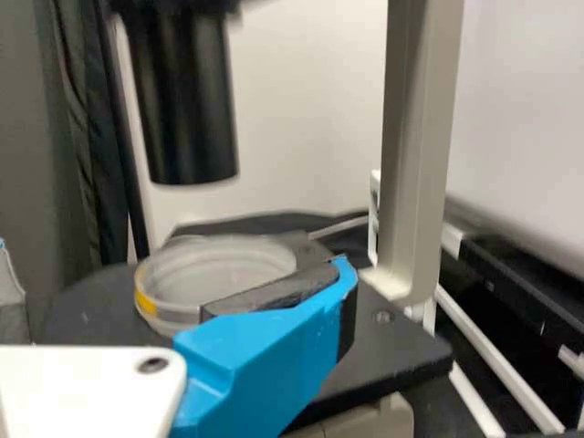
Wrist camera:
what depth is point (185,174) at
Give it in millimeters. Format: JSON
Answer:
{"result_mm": 188}
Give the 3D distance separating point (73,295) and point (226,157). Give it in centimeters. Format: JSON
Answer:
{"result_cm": 14.1}
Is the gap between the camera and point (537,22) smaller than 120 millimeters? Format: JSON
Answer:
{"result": false}
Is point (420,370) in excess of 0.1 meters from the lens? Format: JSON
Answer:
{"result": true}
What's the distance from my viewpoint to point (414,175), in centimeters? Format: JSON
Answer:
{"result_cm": 23.7}
